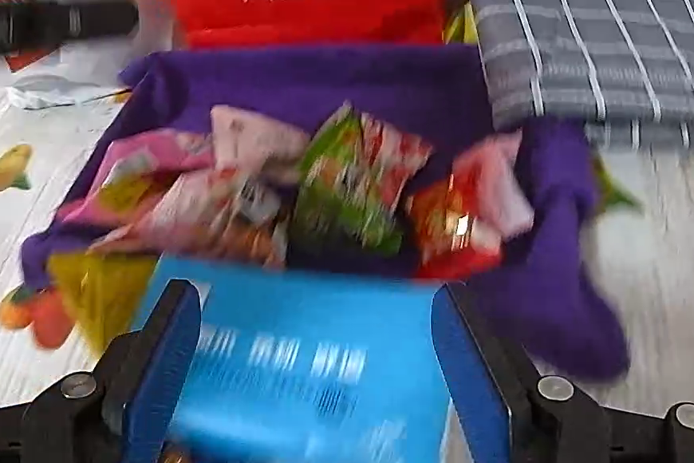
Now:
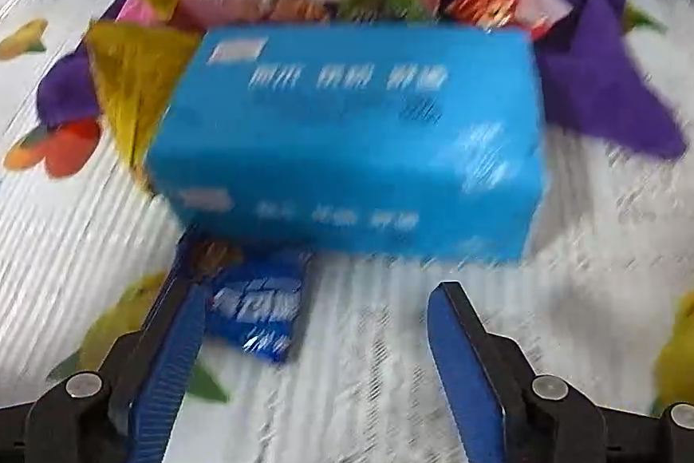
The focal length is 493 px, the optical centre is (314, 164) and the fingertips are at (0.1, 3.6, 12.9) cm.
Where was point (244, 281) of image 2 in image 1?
out of view
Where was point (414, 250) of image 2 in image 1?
out of view
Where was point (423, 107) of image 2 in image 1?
[338, 402]
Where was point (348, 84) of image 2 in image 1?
[276, 362]
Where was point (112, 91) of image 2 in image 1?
[78, 308]
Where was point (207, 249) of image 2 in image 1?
[168, 455]
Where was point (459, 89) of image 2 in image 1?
[379, 367]
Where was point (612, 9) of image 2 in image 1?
[577, 213]
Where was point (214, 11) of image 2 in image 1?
[165, 239]
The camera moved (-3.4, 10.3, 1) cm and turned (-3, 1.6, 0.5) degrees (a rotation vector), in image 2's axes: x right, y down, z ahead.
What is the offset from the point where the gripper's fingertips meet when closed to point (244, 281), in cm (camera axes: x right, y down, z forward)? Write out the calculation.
In image 1: out of view, so can't triangulate
Depth by eye ~ 19.1 cm
Right of the camera ~ -2.8 cm
Down from the camera ~ 4.7 cm
From the fingertips = (right, down, depth) - fingertips = (-2.8, 4.7, 19.1) - (0.1, 3.6, 12.9) = (-2.9, 1.1, 6.2) cm
Is that point where the fingertips would close? no
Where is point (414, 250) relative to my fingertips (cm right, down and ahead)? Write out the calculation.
In image 1: out of view, so can't triangulate
Depth by eye ~ 19.6 cm
Right of the camera = (x - centre x) * depth / focal length = (414 - 314) * 19.6 / 493 = 4.0 cm
Down from the camera = (y - centre y) * depth / focal length = (250 - 164) * 19.6 / 493 = 3.4 cm
From the fingertips = (right, down, depth) - fingertips = (4.0, 3.4, 19.6) - (0.1, 3.6, 12.9) = (3.9, -0.2, 6.7) cm
Is that point where the fingertips would close? no
